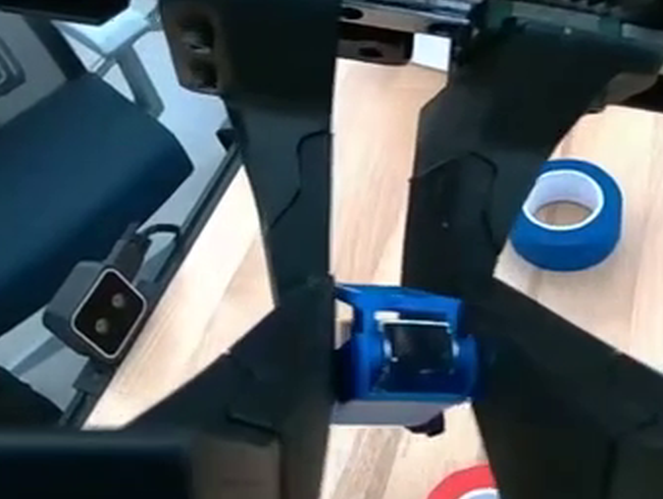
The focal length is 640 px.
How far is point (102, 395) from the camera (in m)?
0.38
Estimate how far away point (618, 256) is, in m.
0.34
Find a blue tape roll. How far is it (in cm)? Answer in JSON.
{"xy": [573, 246], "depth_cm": 33.0}
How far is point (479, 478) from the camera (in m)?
0.26
